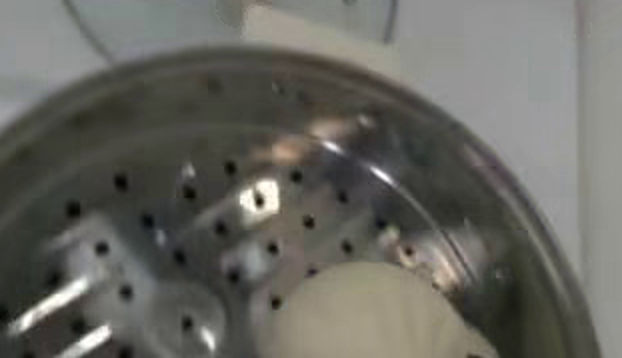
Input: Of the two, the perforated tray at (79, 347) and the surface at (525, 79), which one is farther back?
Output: the surface at (525, 79)
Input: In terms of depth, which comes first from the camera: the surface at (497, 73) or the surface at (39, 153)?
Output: the surface at (39, 153)
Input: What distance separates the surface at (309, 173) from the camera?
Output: 14.0 in
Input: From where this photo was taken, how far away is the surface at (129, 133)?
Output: 12.5 in
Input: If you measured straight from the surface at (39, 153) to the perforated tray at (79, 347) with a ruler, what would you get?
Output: 3.4 in
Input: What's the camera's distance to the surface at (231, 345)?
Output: 12.3 in
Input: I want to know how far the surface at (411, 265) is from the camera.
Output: 14.1 in
